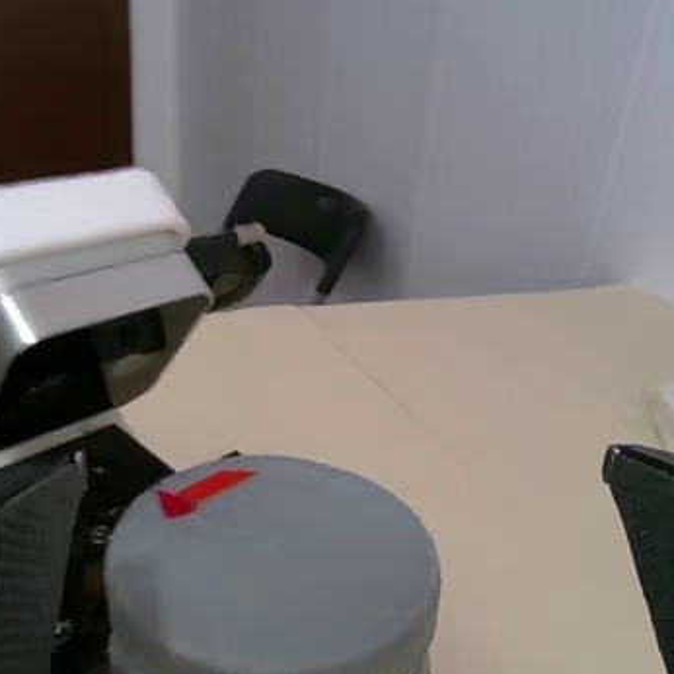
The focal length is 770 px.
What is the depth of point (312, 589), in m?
0.107
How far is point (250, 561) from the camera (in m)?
0.111
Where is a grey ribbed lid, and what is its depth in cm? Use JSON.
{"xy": [271, 561], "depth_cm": 11.2}
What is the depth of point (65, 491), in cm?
9.4
